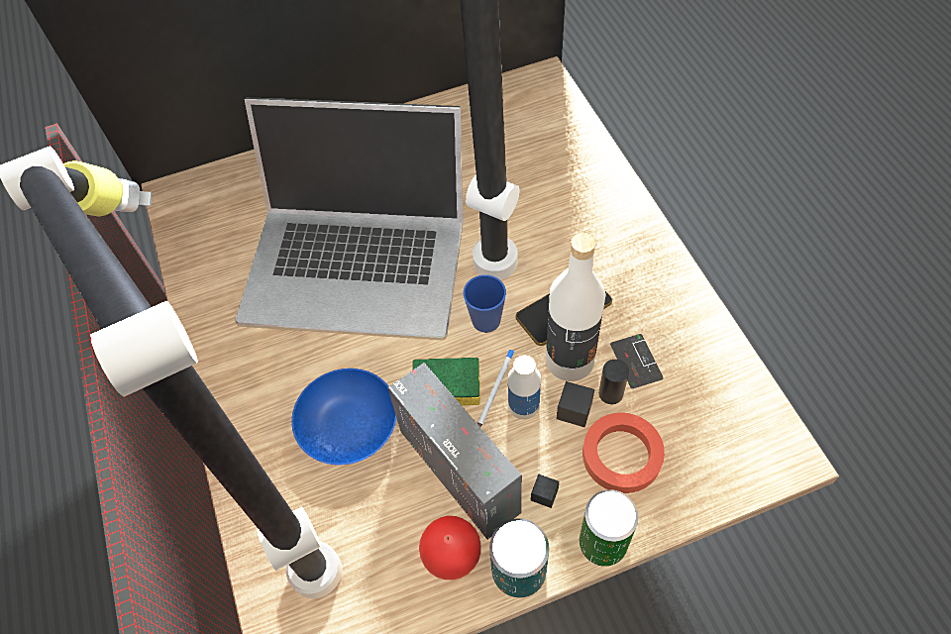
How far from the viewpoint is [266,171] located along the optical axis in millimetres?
1384

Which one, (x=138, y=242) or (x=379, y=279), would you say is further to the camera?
(x=138, y=242)

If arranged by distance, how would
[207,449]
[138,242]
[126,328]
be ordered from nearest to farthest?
1. [126,328]
2. [207,449]
3. [138,242]

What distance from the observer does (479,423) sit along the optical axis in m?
1.209

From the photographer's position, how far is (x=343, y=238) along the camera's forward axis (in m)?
1.399

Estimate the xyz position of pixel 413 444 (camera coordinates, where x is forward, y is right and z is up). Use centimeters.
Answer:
(118.1, -9.0, -18.5)

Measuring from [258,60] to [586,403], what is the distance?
0.802 m

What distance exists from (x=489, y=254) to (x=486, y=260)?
2.1cm

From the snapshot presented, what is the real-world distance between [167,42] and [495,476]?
86.7 centimetres

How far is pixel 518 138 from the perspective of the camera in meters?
1.523

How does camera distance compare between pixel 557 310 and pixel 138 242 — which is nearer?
pixel 557 310

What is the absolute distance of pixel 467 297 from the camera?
1261mm

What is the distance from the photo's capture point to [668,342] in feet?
4.191

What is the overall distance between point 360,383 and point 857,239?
171.5cm

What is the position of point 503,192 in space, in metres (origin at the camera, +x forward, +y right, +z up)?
(1.192, 0.041, 0.182)

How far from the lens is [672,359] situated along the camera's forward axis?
126.1 centimetres

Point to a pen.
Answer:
(495, 387)

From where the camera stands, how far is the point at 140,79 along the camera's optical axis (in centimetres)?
133.2
